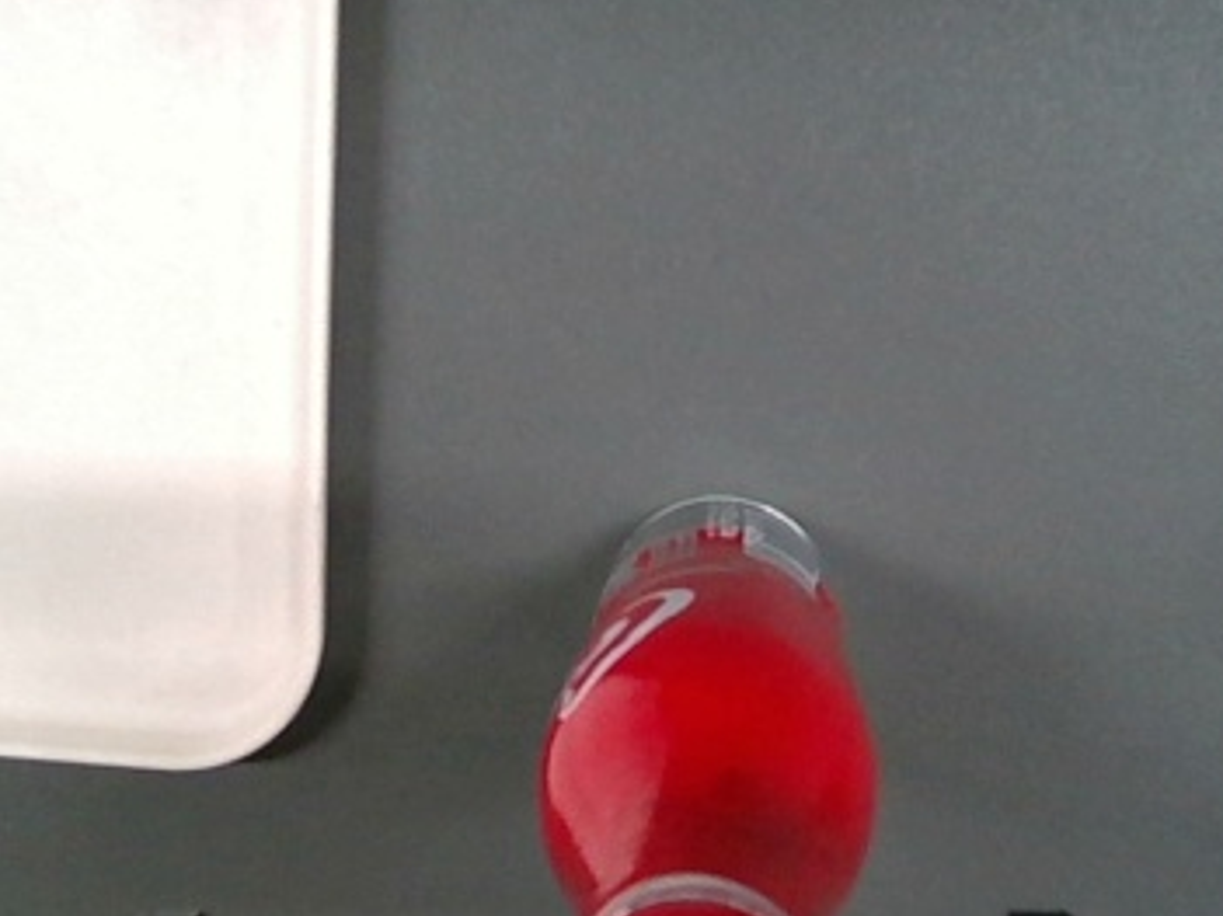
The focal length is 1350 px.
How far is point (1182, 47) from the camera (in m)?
0.287
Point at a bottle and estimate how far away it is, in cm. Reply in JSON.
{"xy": [712, 771], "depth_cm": 17.3}
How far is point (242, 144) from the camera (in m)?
0.295
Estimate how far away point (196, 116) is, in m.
0.294
